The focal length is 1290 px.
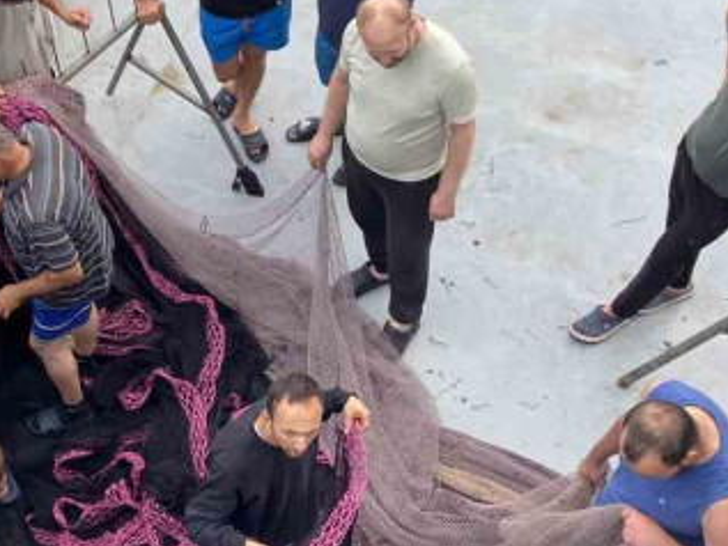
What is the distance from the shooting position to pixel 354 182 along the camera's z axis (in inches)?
174

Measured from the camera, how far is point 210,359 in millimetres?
4367

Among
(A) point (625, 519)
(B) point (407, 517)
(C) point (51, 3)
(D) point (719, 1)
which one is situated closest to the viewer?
(A) point (625, 519)

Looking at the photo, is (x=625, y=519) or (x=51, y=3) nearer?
(x=625, y=519)

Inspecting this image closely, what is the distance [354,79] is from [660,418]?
156 cm

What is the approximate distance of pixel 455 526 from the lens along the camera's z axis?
3848 mm

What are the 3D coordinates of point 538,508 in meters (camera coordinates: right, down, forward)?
(0.49, 0.67, 3.73)

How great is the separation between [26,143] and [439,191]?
131 centimetres

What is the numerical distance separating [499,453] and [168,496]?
1.08m

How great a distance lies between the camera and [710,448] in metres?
3.17

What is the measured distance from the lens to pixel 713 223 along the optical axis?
4.39 metres

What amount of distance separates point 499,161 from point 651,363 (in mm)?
1131

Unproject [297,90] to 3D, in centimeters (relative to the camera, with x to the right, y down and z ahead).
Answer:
(-29, -78, 551)

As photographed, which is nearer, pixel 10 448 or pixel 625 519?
pixel 625 519

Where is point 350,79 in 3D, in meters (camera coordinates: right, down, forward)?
(-0.05, -0.62, 4.14)

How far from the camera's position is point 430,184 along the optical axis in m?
4.22

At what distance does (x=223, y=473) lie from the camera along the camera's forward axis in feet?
10.7

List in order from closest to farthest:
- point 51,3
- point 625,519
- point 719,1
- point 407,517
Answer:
point 625,519 → point 407,517 → point 51,3 → point 719,1

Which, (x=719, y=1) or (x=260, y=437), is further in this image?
(x=719, y=1)

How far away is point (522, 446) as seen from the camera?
4489 millimetres

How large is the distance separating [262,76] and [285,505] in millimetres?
2341

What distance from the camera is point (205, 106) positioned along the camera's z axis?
4860 mm

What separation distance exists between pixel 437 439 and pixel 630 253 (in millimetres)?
1245
